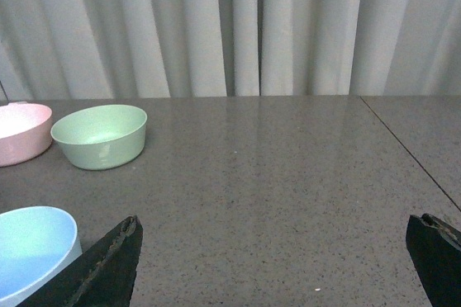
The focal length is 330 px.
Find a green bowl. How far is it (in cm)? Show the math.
Position in the image: (95, 144)
Endpoints: (59, 144), (144, 130)
Apparent span = sqrt((144 - 59)**2 + (144 - 130)**2) = 86 px
Actual span ~ 9.8 cm
Distance = focal length * actual span / apparent span = 330 * 9.8 / 86 = 37.6 cm
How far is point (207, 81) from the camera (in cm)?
62.3
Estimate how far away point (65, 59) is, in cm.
59.8
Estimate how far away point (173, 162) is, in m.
0.424
